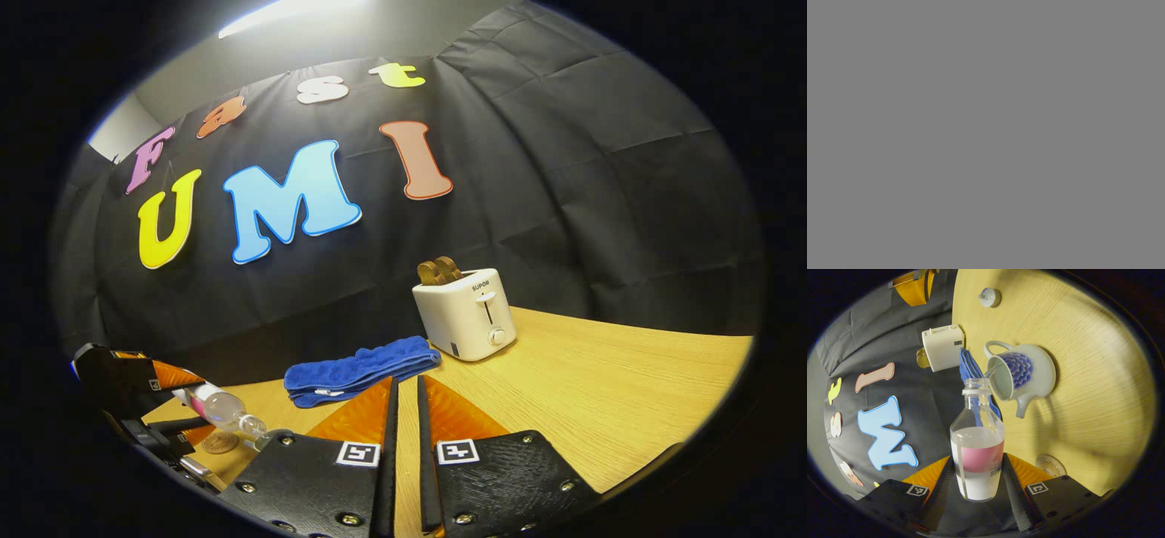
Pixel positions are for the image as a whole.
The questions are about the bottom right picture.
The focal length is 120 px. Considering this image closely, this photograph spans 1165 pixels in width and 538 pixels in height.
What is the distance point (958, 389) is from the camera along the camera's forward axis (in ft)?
1.780

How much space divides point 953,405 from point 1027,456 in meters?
0.381

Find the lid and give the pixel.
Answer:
(989, 297)

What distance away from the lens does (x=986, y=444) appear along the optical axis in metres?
0.096

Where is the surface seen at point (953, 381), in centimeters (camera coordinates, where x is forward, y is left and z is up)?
(55.1, 15.8, 12.1)

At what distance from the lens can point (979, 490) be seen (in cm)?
10.3

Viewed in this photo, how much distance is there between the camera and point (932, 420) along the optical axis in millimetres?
473

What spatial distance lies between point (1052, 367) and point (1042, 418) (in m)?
0.104

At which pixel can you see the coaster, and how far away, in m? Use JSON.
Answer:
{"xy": [1051, 464], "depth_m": 0.172}

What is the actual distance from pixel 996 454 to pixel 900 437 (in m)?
0.508

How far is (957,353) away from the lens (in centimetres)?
46.3

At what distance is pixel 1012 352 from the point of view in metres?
0.129

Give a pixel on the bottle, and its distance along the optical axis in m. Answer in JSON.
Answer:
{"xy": [977, 444], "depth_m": 0.095}

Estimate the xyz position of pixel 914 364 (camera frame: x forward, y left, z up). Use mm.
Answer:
(543, 393, 251)

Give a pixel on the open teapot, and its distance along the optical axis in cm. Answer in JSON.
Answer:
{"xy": [1020, 373], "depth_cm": 11.5}

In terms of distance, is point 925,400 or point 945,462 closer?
point 945,462

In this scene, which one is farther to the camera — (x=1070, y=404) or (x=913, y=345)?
(x=913, y=345)

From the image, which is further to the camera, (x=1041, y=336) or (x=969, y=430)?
(x=1041, y=336)

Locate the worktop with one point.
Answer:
[1093, 381]

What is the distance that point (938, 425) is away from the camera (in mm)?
472

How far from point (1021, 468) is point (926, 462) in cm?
48.1

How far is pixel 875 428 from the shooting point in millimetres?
388
